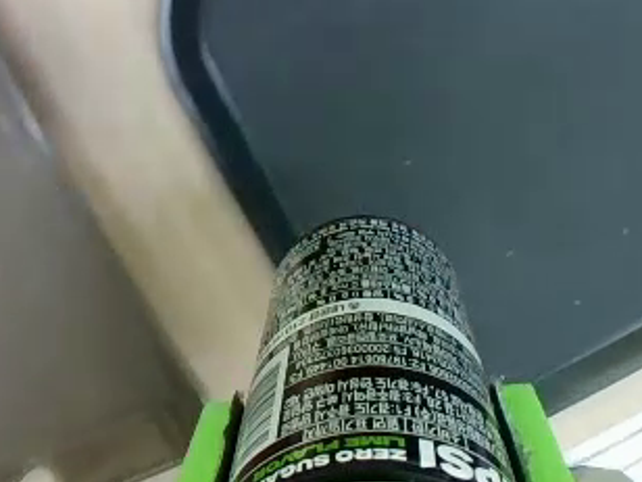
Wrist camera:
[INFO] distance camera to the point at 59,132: 29 centimeters
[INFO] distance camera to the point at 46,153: 29 centimeters
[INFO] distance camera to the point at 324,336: 13 centimeters
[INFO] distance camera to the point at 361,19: 28 centimeters
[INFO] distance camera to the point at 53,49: 28 centimeters
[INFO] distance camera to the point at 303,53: 28 centimeters
